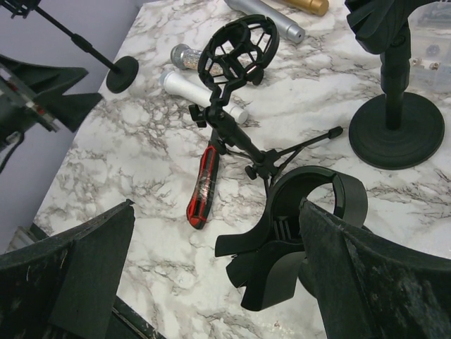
Operator: In this picture, the grey microphone at (x=290, y=31) is left of the gripper or right?
Robot: Right.
Operator: What depth would a depth sensor at the camera report for the grey microphone at (x=290, y=31)? [m]
Robot: 0.483 metres.
